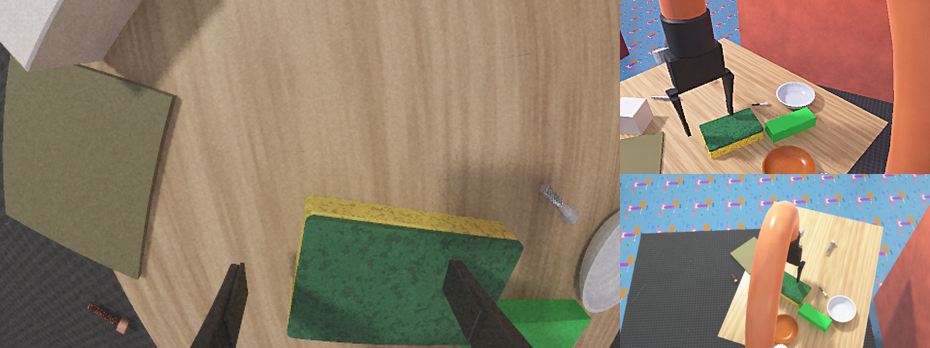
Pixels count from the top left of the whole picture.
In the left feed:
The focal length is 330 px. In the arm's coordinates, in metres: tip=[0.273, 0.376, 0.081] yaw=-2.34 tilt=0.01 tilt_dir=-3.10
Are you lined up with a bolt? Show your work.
Bolt: at (567, 210)
Going straight down, the gripper lands at: (346, 262)
Error right in the image ≈ 0.135 m
Error up in the image ≈ 0.014 m
Image right, in the arm's axes = (cos(yaw), sin(yaw)) = (cos(-2.34), sin(-2.34)) = (-0.696, -0.718)
Image up, in the arm's axes = (-sin(yaw), cos(yaw)) = (0.718, -0.696)
Move = error right * image right + error up * image up = 0.135 * (-0.696, -0.718) + 0.014 * (0.718, -0.696) = (-0.084, -0.107) m
Target = tip + move = (0.273, 0.376) + (-0.084, -0.107) = (0.189, 0.269) m
Distance to move = sqrt((-0.084)^2 + (-0.107)^2) = 0.136 m
Lined up (within 0.02 m)? 0.136 >= 0.02, so no
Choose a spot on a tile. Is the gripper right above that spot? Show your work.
Tile: at (84, 158)
Going straight down, the gripper lands at: (346, 262)
Error right in the image ≈ -0.132 m
Error up in the image ≈ 0.043 m
Image right, in the arm's axes = (cos(yaw), sin(yaw)) = (cos(-2.34), sin(-2.34)) = (-0.696, -0.718)
Image up, in the arm's axes = (-sin(yaw), cos(yaw)) = (0.718, -0.696)
Move = error right * image right + error up * image up = -0.132 * (-0.696, -0.718) + 0.043 * (0.718, -0.696) = (0.123, 0.065) m
Target = tip + move = (0.273, 0.376) + (0.123, 0.065) = (0.396, 0.441) m
Distance to move = sqrt(0.123^2 + 0.065^2) = 0.139 m
Lined up (within 0.02 m)? 0.139 >= 0.02, so no
